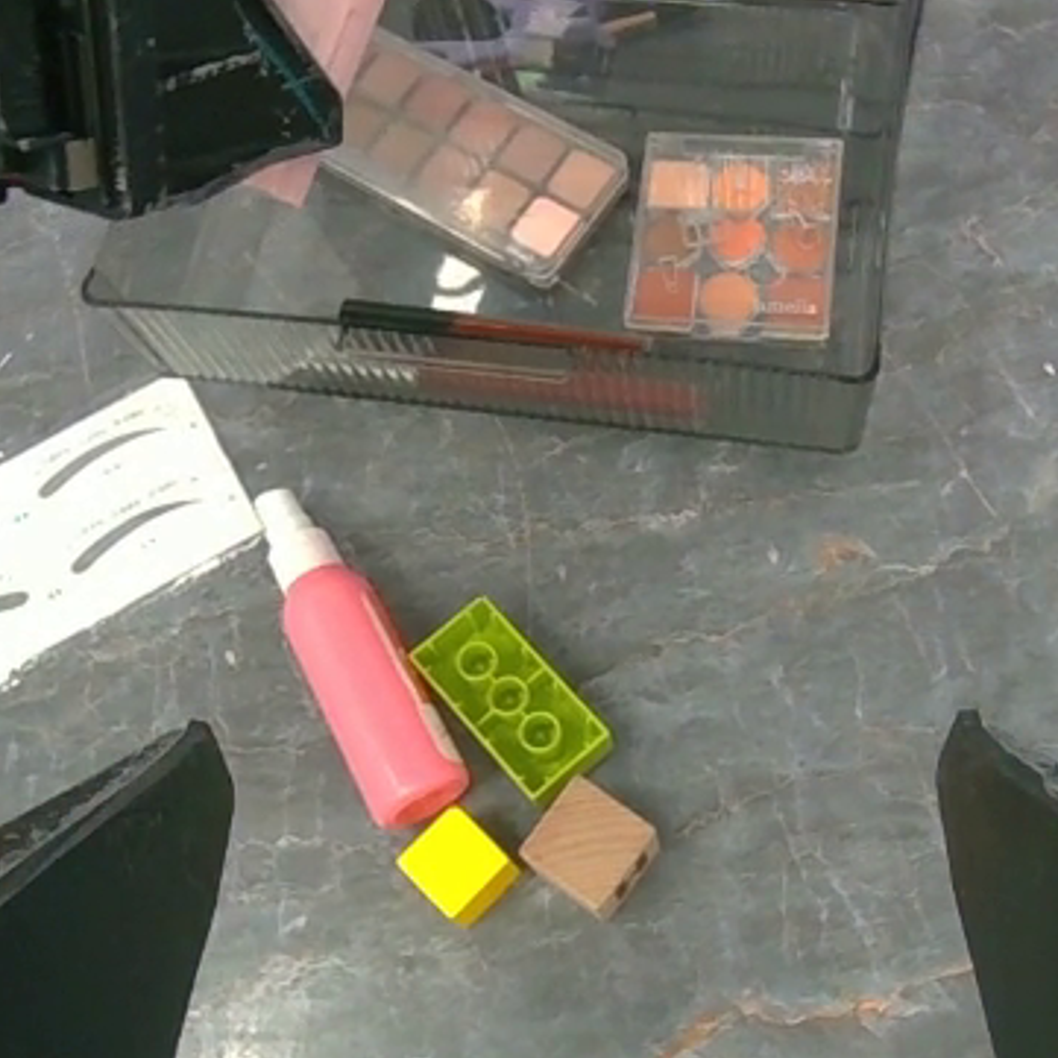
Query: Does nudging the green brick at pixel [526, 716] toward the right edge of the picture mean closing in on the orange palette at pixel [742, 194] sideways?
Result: Yes
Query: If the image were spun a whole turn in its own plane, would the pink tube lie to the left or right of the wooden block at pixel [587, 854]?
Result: Left
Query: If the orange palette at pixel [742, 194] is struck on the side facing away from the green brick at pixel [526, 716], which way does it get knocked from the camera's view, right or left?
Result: Left
